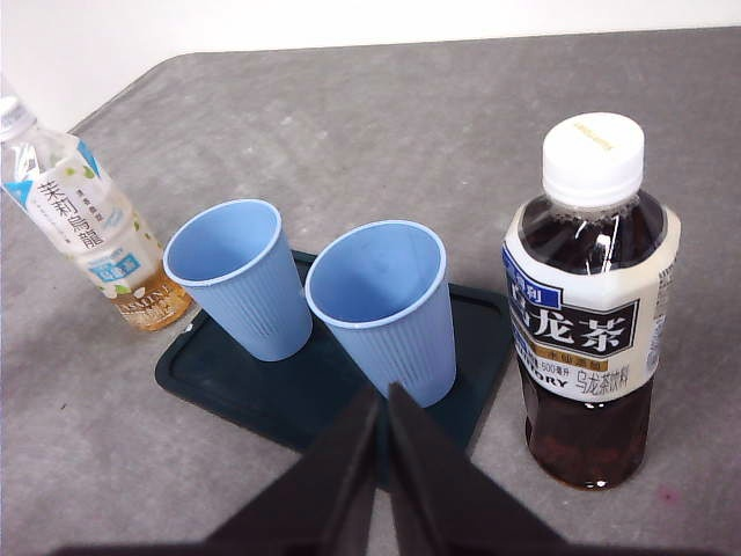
The dark bottle seen at (x=587, y=300) lies to the gripper's right.
To be level with the dark bottle seen at (x=587, y=300), the gripper must still advance 7 cm.
